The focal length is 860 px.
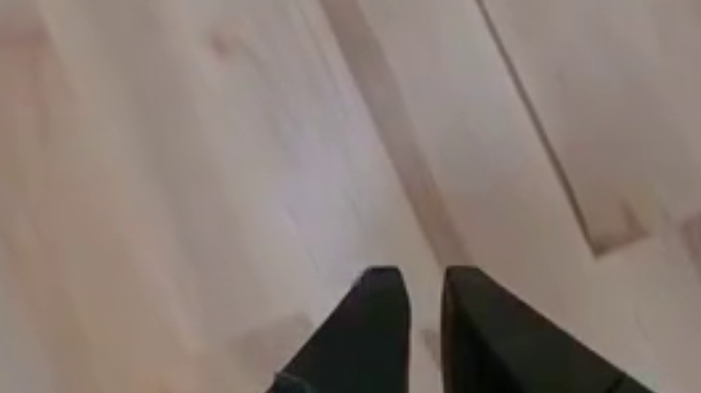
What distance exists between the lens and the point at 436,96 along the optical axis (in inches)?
10.33

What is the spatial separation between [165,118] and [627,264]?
0.496ft

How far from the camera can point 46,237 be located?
29.2cm

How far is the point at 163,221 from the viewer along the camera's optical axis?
11.14 inches

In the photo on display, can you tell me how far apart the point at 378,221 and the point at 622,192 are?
0.241ft

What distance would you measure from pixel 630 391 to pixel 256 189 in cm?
21.2

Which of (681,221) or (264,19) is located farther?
(264,19)

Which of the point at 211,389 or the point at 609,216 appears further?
the point at 211,389

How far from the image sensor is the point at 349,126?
0.881ft

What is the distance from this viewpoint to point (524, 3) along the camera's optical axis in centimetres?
25.5

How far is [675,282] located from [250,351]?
0.433ft

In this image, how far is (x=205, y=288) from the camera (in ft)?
0.923

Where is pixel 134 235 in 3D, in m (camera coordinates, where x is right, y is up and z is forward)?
(-0.071, -0.012, 0.285)

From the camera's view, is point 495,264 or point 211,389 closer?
point 495,264

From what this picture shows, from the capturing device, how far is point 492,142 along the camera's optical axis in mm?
260

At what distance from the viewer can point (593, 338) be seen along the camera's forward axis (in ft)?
0.844

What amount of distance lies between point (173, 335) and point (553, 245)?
4.93 inches

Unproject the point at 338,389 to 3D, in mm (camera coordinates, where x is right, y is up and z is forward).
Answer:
(-1, -16, 73)

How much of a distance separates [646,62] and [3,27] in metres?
0.209

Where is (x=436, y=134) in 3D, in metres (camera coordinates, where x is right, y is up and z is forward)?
(0.026, 0.019, 0.263)

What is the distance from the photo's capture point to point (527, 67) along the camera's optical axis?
25.6cm
